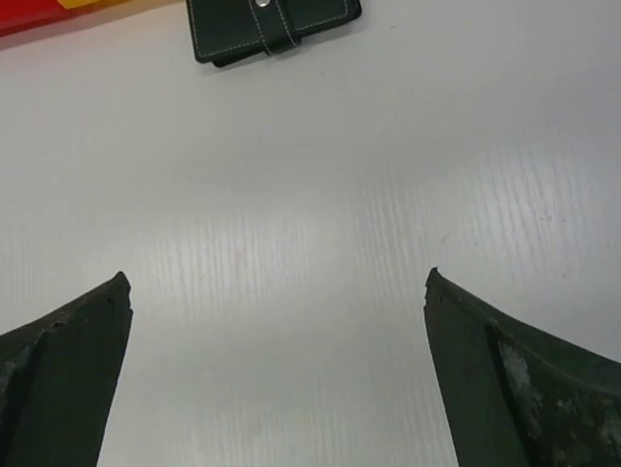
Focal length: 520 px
> How much distance separates the camera from the surface at (495, 164)? Measure in cm.
Roughly 29.5 centimetres
> Give an estimate of the distance between the surface at (74, 256) and the surface at (495, 164). Measure in cm.
Roughly 28.4 centimetres
> Has the surface at (7, 29) got more than 70 centimetres of space between it and the camera? (yes/no)
No
> Please compute the straight-line distance between the surface at (415, 373) and the surface at (7, 29). Measure in cm.
Roughly 39.3 centimetres
> Please compute the straight-line distance between the surface at (235, 242) and the surface at (283, 352). Measure in cm.
Roughly 7.5 centimetres
> Guess how far the surface at (415, 373) is from the lens. Measure in cm.
Roughly 29.5 centimetres
> Which has the larger depth value, the surface at (74, 256) or the surface at (598, 78)?
The surface at (74, 256)
> What distance separates the surface at (235, 242) from the camera? Measure in cm.
Roughly 32.8 centimetres
